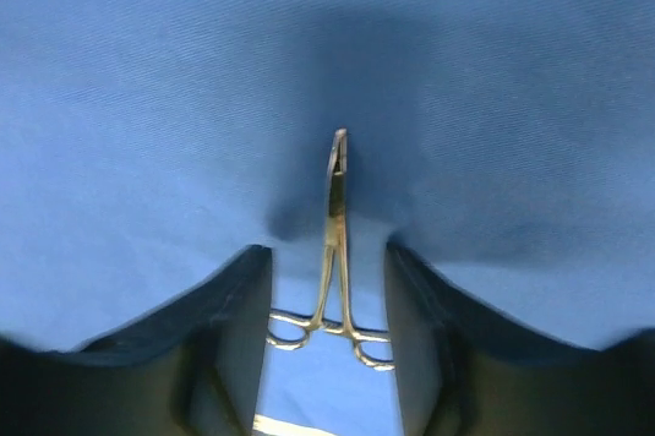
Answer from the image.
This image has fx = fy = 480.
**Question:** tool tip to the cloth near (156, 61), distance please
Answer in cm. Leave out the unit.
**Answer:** 7.1

